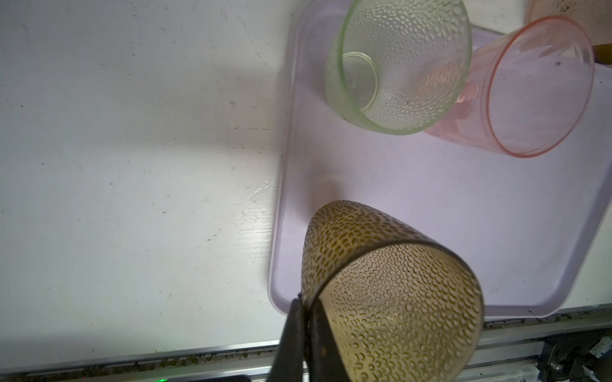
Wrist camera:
How far do the arm's fingertips sit from the lilac tray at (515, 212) in millimeters? Reply in plain English. Answer: Straight-line range from the fingertips to the lilac tray: 279 millimetres.
